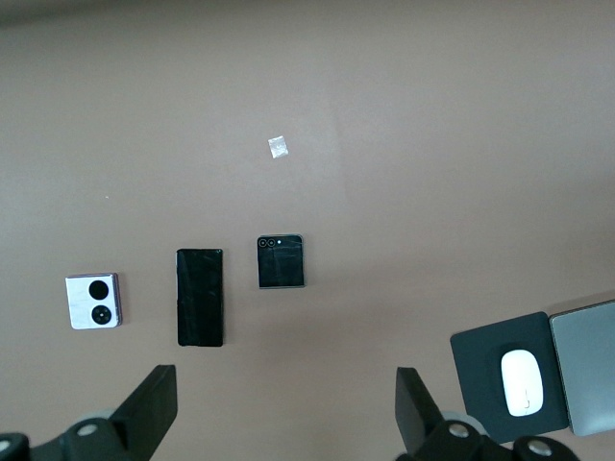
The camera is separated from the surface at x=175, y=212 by fifty-eight centimetres.
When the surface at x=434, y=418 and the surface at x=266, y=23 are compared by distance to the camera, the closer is the surface at x=434, y=418.
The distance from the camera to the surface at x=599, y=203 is fifty-eight centimetres.
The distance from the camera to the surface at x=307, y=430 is sixty-one centimetres.
